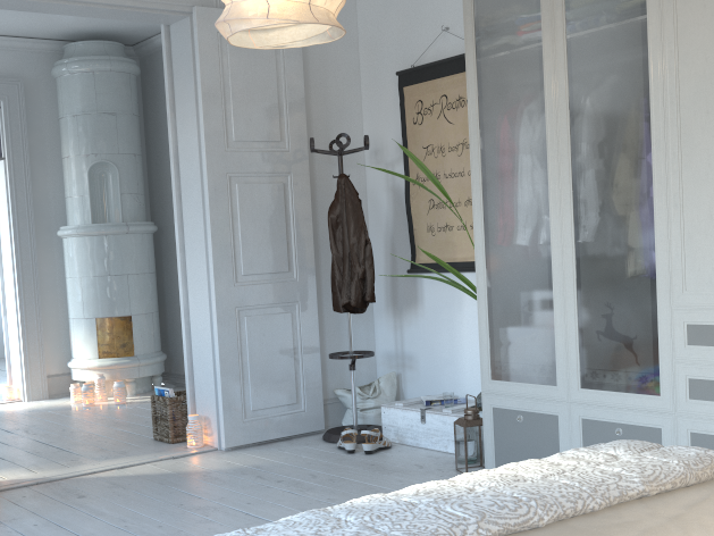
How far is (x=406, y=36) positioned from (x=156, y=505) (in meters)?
2.96

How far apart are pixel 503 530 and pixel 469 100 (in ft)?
9.60

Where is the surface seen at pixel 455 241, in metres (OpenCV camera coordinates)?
(0.53, -0.14, 5.46)

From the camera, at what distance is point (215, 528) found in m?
3.84

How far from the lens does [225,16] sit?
248 cm

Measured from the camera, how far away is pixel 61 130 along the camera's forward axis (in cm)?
778

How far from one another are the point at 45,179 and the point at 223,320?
130 inches

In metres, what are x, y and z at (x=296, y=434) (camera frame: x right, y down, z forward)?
(-0.34, 0.94, 5.61)

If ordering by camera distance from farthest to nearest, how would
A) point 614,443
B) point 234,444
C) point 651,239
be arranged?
point 651,239
point 234,444
point 614,443

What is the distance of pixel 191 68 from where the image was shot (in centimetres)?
537

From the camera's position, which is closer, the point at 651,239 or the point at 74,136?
the point at 651,239

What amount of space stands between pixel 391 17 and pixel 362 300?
164 cm

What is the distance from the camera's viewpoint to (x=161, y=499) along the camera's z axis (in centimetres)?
436

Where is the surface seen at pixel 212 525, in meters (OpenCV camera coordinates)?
(-0.57, 1.01, 3.89)

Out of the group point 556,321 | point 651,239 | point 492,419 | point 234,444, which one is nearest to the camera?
point 556,321

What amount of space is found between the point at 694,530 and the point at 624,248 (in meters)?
4.36

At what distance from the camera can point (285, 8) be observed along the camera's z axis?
243 cm

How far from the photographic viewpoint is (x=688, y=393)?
356 centimetres

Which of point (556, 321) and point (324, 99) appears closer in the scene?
point (556, 321)

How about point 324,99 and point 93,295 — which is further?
point 93,295

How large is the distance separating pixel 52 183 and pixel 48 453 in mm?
3051

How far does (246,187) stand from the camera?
5.44 meters

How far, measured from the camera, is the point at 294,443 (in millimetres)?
5475
